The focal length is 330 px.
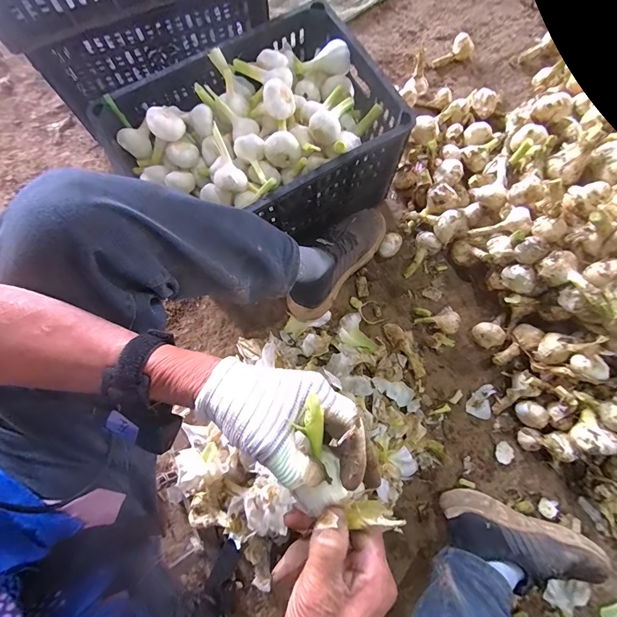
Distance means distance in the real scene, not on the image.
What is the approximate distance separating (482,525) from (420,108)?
2.818ft

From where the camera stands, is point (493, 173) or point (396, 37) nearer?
point (493, 173)

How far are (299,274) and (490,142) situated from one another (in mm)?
510

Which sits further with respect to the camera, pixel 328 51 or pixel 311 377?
pixel 328 51

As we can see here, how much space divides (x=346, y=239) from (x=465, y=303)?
279 millimetres

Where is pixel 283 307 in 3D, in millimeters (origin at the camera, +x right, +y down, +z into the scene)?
(-50, -1, 667)

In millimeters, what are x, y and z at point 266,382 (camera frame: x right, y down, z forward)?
(-33, 57, 257)

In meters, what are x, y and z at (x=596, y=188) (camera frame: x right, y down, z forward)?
(0.465, -0.193, 0.534)

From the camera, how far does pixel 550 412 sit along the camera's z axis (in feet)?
1.975

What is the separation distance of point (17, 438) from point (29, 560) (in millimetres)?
128

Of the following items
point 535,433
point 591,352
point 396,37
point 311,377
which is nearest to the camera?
point 311,377

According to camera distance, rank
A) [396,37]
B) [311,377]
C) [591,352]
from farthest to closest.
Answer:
[396,37], [591,352], [311,377]

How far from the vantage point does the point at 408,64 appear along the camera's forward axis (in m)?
0.823

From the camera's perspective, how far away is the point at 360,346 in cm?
62.9

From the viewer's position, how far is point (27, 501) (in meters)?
0.312

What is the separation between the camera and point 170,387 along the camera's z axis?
256 mm

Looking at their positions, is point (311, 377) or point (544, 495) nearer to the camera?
point (311, 377)

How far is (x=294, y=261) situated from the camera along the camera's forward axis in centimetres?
53.2

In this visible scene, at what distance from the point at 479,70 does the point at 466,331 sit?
2.079 feet

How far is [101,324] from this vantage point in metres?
0.273

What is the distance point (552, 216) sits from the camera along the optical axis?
544mm

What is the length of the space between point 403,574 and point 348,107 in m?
0.803

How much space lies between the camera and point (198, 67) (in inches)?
22.00
